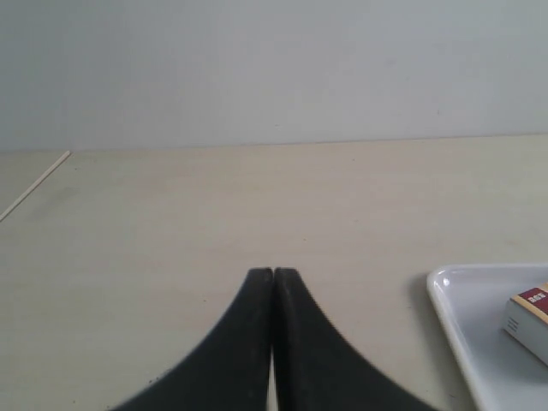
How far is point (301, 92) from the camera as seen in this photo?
620 millimetres

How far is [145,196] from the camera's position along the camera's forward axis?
1.821ft

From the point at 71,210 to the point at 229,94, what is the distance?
0.876 feet

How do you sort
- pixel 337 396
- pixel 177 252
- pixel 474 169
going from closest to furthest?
pixel 337 396
pixel 177 252
pixel 474 169

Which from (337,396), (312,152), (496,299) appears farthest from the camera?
(312,152)

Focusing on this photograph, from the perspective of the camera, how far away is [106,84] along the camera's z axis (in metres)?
0.622

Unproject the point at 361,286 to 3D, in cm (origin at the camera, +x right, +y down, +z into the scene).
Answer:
(8.2, 9.2, 38.8)

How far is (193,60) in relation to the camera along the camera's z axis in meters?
0.597

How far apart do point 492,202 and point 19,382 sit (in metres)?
0.498

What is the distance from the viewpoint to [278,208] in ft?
1.678

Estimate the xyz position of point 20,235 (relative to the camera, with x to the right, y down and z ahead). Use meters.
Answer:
(-0.291, 0.057, 0.493)

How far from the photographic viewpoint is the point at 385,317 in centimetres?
35.5

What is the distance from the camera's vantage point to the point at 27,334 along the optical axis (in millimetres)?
363

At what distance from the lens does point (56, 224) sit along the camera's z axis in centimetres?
51.0

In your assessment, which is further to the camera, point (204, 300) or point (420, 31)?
point (420, 31)

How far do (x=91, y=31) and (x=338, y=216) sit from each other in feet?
1.364

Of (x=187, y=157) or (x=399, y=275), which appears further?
(x=187, y=157)

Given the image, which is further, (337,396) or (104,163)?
(104,163)

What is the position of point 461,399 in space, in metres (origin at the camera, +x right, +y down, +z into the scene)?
(0.128, 0.145, 0.289)

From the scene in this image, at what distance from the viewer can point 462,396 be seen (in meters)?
0.291

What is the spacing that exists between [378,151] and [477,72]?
17.2 cm

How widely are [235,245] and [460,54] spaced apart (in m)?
0.406

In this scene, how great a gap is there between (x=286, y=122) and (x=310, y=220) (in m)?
0.215
